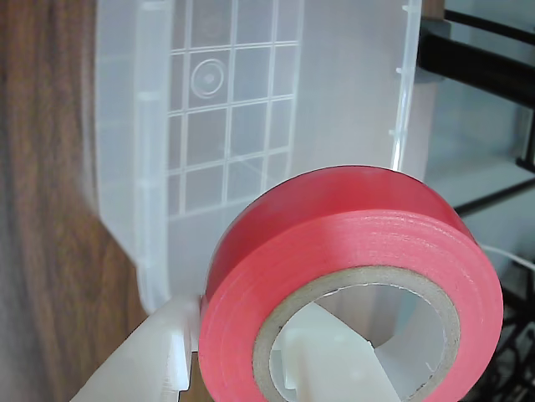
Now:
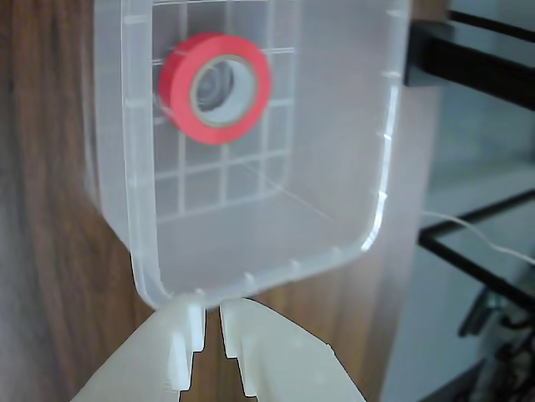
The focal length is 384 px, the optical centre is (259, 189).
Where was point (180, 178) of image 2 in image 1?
[181, 177]
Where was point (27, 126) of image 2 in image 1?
[18, 120]
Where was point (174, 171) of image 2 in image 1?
[176, 169]
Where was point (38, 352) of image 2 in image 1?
[27, 363]
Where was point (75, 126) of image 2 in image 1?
[70, 122]
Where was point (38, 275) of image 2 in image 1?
[27, 283]
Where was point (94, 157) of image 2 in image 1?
[89, 156]
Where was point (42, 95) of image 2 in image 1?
[35, 86]
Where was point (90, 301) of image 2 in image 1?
[82, 311]
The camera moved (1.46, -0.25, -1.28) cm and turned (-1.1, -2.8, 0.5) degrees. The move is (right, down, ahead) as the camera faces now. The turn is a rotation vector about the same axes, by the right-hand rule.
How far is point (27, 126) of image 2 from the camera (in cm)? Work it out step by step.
Match in image 1: (18, 120)
Lens distortion: too large to triangulate
Depth by eye: about 19.0 cm
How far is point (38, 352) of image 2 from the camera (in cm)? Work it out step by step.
Match in image 1: (27, 363)
Lens distortion: too large to triangulate
Depth by eye: about 24.2 cm
